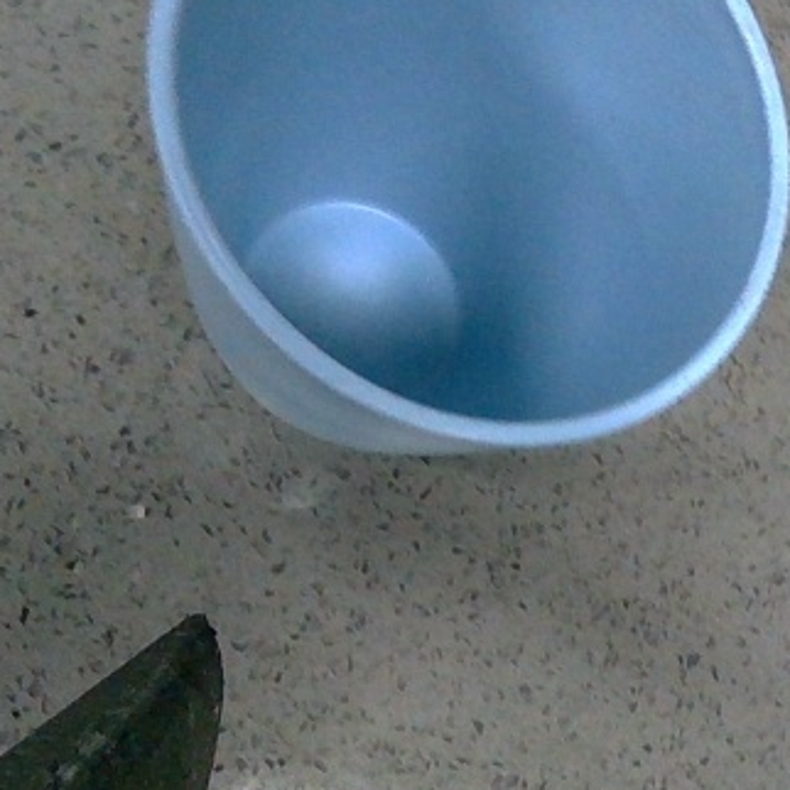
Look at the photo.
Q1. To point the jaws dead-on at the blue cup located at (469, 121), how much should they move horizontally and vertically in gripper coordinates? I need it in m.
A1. Left by 0.021m and up by 0.035m.

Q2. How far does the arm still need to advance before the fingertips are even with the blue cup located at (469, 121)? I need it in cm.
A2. Approximately 10.6cm.

